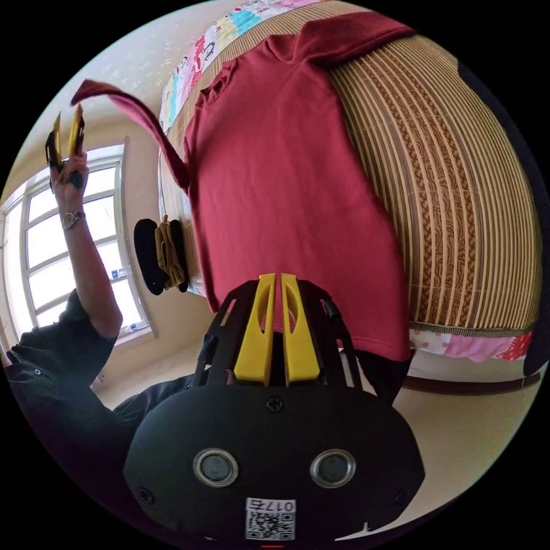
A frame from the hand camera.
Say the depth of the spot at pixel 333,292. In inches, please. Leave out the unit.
10.9
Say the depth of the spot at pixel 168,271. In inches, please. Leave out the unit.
27.9
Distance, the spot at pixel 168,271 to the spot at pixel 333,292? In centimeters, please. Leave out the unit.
78.6
